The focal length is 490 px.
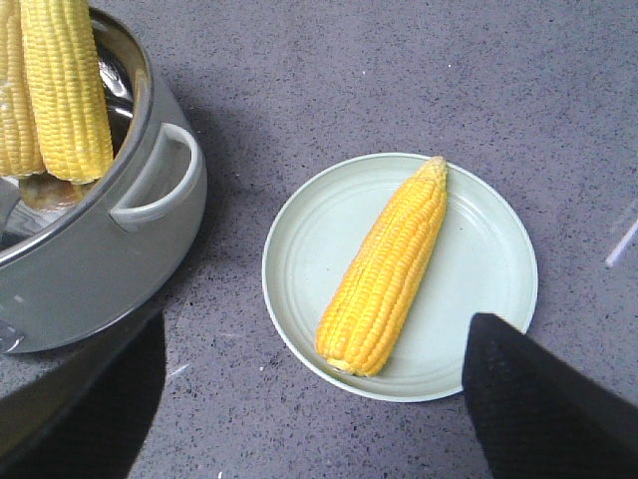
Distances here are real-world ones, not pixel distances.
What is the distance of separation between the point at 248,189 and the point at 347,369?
19.3 cm

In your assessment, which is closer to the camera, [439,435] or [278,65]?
[439,435]

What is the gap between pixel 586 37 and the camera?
503mm

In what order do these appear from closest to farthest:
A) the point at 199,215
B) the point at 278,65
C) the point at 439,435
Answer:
the point at 439,435 → the point at 199,215 → the point at 278,65

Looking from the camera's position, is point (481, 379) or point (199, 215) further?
point (199, 215)

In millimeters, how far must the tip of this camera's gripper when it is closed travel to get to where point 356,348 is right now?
203

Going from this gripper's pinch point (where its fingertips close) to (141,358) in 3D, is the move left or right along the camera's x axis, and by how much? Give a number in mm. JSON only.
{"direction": "left", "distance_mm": 37}

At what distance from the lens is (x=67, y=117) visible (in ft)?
1.13

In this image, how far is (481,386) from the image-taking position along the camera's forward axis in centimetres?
11.2

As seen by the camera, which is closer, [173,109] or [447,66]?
[173,109]

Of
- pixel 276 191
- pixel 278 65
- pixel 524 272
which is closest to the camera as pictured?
pixel 524 272

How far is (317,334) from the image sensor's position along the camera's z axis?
1.093ft

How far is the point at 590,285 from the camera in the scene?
372mm

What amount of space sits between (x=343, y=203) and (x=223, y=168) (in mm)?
123

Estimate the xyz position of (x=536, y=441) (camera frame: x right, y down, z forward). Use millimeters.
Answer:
(39, 39, 89)

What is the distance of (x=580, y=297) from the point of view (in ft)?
1.21

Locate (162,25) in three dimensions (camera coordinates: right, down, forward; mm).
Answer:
(-178, -226, 568)

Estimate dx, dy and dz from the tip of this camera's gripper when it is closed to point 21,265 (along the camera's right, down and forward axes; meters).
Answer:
(-0.165, -0.007, 0.156)

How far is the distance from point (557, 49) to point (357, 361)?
38.3cm

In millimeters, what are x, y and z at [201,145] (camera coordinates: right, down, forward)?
(-112, -75, 475)

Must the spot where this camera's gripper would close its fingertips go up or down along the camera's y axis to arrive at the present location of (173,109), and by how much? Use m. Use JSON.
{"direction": "up", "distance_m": 0.109}

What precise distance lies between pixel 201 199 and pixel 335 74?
21.1 cm

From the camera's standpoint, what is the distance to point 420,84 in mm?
491

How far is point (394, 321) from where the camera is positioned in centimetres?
32.8

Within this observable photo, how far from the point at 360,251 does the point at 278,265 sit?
6.7 centimetres

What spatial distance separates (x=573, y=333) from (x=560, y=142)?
0.575 ft

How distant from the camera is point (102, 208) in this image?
288mm
